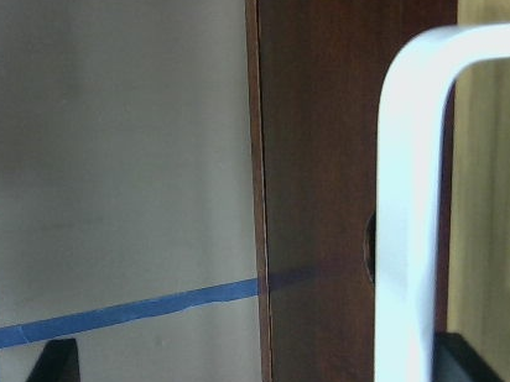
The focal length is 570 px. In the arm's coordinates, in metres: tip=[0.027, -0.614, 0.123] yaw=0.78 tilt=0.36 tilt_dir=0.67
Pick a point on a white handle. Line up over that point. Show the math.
White handle: pixel (420, 78)
Going straight down, the gripper lands at: (140, 226)
Offset right in the picture ≈ 0.023 m
Offset up in the picture ≈ 0.076 m
Picture right, in the arm's axes = (cos(yaw), sin(yaw)) = (cos(0.78), sin(0.78)) = (0.711, 0.703)
Picture up, in the arm's axes = (-sin(yaw), cos(yaw)) = (-0.703, 0.711)
Move = offset right × picture right + offset up × picture up = 0.023 × (0.711, 0.703) + 0.076 × (-0.703, 0.711) = (-0.037, 0.070) m
New position = tip + move = (0.027, -0.614) + (-0.037, 0.070) = (-0.010, -0.544) m
Length of the move = √((-0.037)² + 0.070²) = 0.079 m
Lined up already (within 0.02 m)? 0.079 ≥ 0.02, so no
